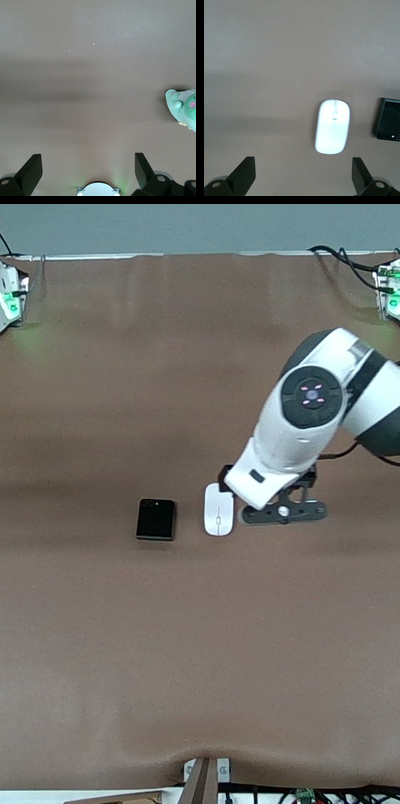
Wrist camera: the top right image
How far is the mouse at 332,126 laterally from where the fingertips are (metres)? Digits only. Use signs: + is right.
+0.045
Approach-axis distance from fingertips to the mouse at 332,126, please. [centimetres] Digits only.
14.2
